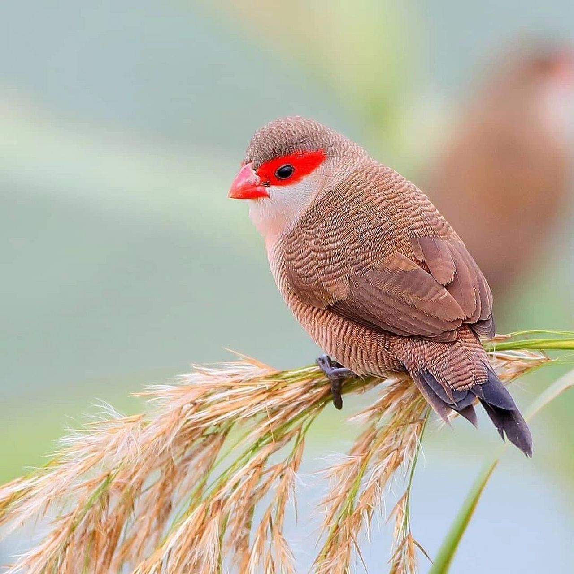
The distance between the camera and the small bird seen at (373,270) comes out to 26.8 centimeters.
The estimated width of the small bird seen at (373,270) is 4.0 centimeters.
